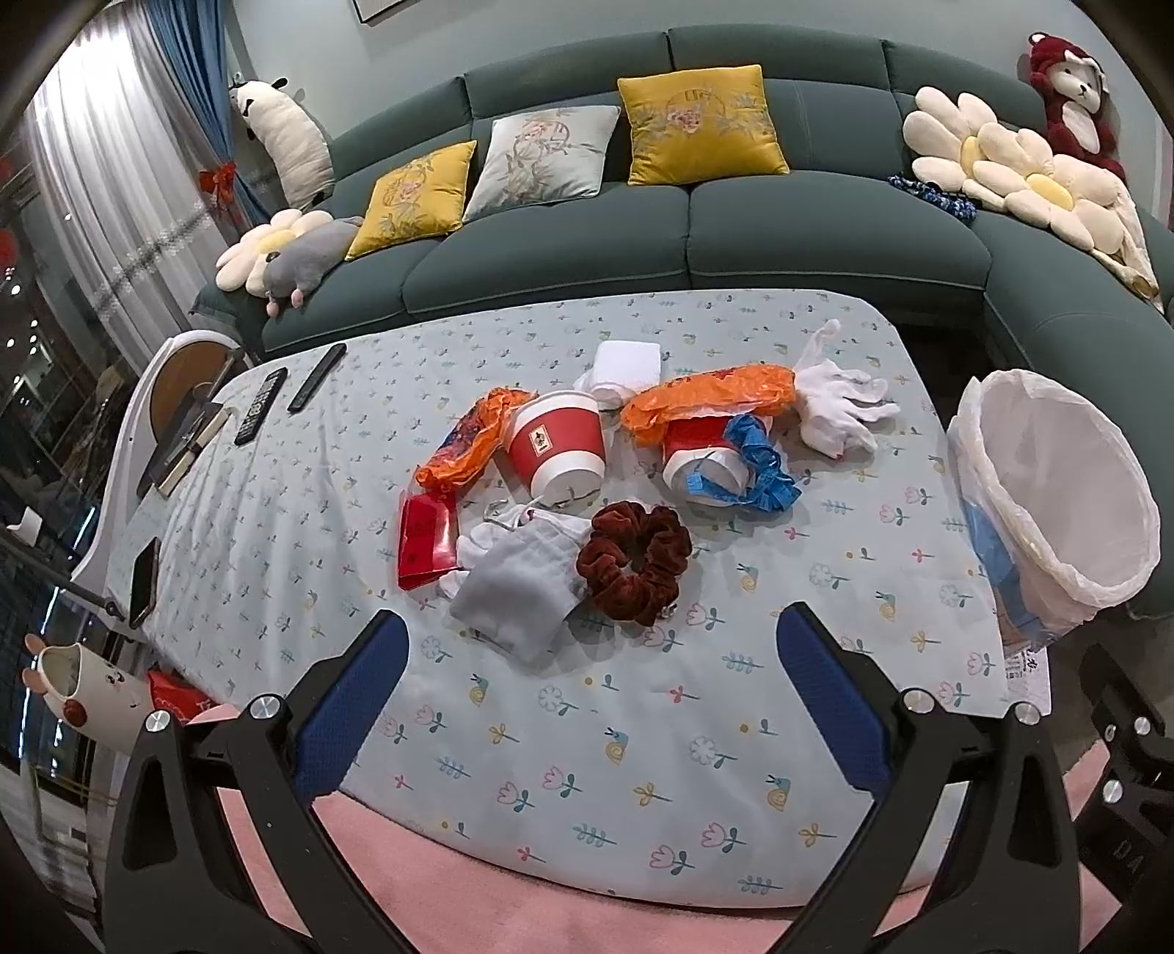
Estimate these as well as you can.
### After the wrist spins the camera half a turn around its viewing axis, where would the red packet at (424, 541) be relative to the folded white tissue: left or right?
right

### To set a cup at the far left of the pair in the image, next to which object should it go, the white glove or the red packet at (424, 541)?
the red packet

### If the white glove's image x-coordinate (increasing rightward) were mistakenly reported using the folded white tissue's, would the value be too large or too small?
too small

### Reading the picture like a line of English text, which of the blue plastic strip or the red paper cup would you reach last?
the blue plastic strip

### To make the centring error on the blue plastic strip worse, should the camera be rotated right or left?
left

### If a waterline drawn on the image rose steadily from its bottom edge, which of the dark red scrunchie or the folded white tissue would it reach last?
the folded white tissue

